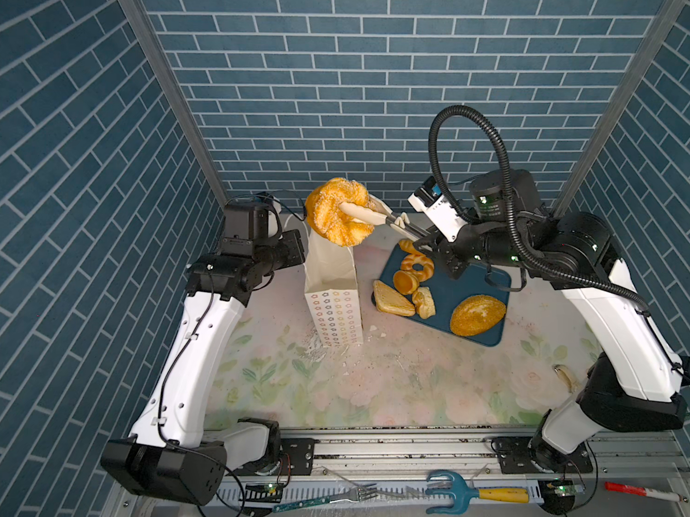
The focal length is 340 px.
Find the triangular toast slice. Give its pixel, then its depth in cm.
(387, 300), 94.8 cm
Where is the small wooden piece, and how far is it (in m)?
(560, 370), 0.861 m
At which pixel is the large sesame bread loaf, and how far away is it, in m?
(473, 315), 0.920 m
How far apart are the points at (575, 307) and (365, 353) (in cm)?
61.1
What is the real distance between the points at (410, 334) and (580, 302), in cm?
60.3
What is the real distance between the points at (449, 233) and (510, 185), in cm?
13.4
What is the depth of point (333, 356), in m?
0.905
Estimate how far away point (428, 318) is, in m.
0.947
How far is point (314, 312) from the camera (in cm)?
77.1
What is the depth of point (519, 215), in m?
0.392
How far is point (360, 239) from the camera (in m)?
0.622
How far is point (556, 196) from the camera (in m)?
1.233
